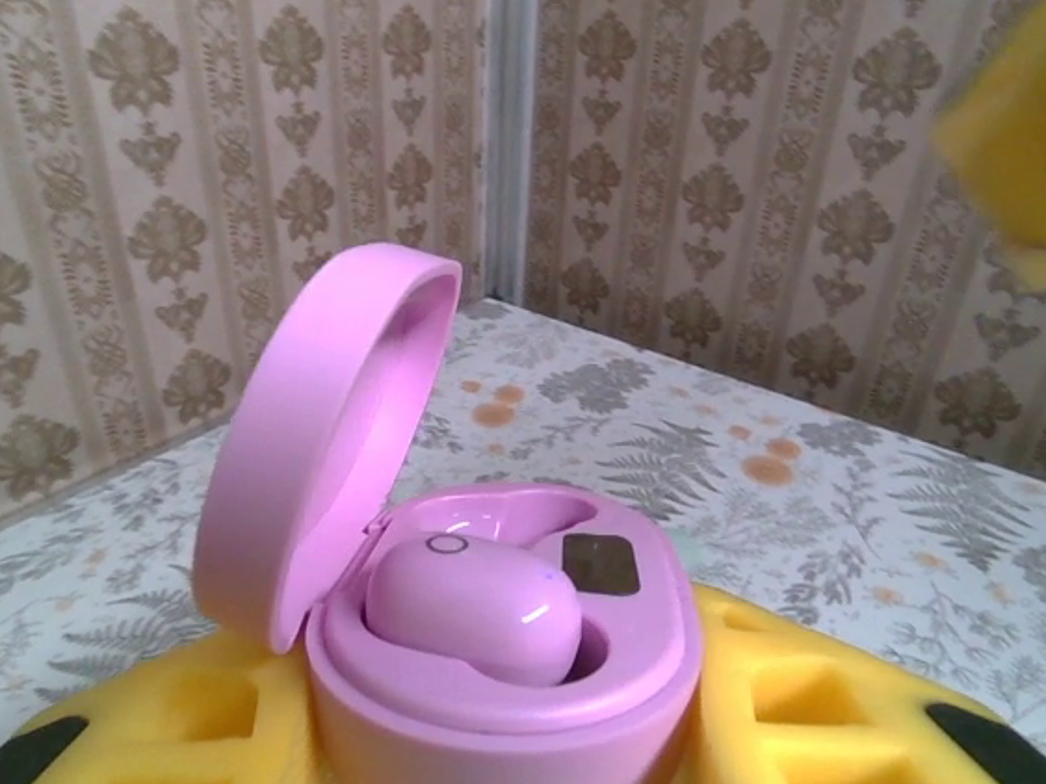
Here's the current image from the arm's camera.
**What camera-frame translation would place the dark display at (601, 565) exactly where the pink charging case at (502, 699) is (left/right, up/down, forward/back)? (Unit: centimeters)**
left by 1.1 cm; down by 0.4 cm; back by 2.3 cm

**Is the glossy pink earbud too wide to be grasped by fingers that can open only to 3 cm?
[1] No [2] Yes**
[1] No

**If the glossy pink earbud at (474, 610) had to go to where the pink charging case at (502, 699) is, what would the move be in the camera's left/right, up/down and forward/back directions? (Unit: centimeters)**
right by 0.2 cm; down by 0.5 cm; back by 0.6 cm

